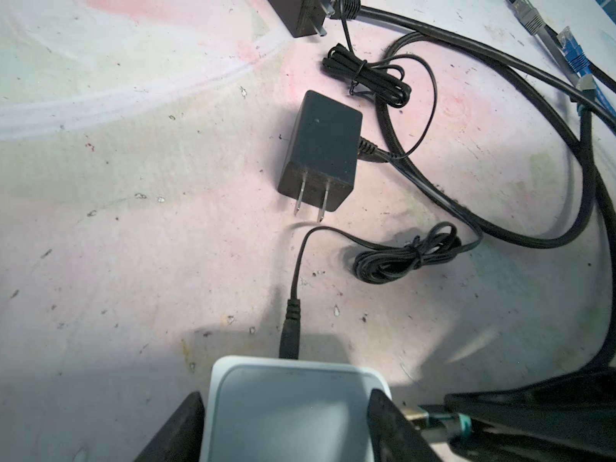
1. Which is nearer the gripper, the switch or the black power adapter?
The switch.
